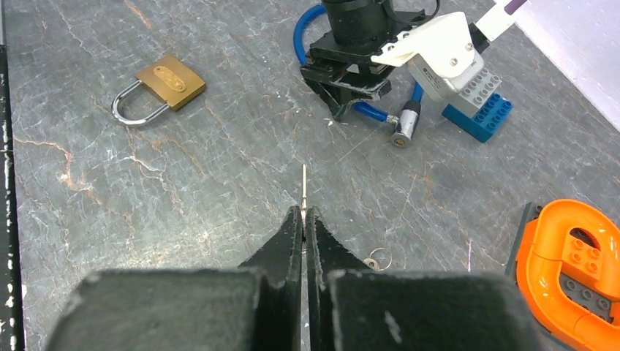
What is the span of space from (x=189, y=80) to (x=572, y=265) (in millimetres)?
444

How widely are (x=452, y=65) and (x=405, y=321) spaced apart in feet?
0.77

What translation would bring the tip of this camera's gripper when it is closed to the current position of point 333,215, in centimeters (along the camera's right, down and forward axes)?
(2.7, 2.4, 18.0)

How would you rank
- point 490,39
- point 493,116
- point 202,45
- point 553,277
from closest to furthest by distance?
point 490,39 < point 553,277 < point 493,116 < point 202,45

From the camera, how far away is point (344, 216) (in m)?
0.33

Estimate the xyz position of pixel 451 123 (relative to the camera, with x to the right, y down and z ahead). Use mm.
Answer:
(181, -68, 400)

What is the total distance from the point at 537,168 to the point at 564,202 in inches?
2.50

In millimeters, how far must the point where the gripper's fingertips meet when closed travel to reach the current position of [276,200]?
184

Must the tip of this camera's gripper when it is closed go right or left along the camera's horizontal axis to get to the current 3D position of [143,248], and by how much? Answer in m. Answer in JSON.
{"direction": "left", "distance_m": 0.153}

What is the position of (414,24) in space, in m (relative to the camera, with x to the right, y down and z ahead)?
(0.089, -0.127, 0.263)

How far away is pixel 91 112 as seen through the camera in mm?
354

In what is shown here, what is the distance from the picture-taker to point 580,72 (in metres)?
0.47

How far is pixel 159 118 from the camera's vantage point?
1.181 feet

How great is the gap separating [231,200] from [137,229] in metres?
0.09

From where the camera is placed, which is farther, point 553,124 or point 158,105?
point 553,124

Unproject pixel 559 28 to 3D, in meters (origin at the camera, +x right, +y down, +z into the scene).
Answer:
(0.384, -0.227, 0.479)

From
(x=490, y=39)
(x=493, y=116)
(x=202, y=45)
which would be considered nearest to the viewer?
(x=490, y=39)

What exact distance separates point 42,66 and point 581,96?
2.334 ft

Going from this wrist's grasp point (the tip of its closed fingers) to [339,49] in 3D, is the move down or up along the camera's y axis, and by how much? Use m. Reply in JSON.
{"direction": "up", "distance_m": 0.131}

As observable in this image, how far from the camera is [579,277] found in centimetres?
30.4

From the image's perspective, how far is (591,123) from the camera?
425 mm

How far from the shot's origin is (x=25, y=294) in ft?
0.89

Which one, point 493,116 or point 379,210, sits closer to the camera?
point 379,210

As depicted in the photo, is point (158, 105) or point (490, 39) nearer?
point (490, 39)

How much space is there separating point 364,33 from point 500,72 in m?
0.29

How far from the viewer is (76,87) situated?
36.7 centimetres

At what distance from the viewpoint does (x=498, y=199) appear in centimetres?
35.8
